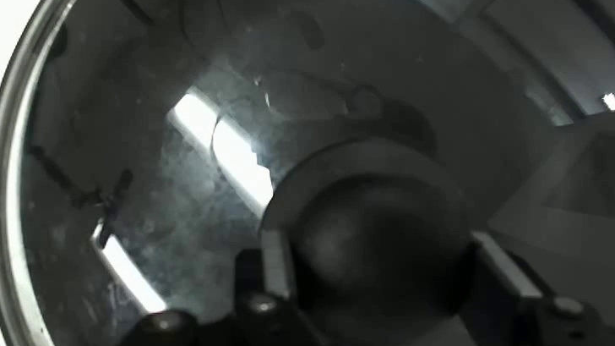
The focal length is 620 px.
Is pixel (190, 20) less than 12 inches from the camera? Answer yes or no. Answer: yes
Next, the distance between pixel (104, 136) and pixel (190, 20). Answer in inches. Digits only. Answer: 1.8
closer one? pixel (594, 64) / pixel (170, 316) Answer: pixel (170, 316)
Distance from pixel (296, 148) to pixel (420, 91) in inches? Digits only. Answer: 1.7
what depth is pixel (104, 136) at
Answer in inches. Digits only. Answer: 7.6
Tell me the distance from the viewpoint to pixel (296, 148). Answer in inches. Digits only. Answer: 7.6
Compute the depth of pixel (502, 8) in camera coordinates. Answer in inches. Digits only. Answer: 7.8
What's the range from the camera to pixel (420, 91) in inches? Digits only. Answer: 7.8
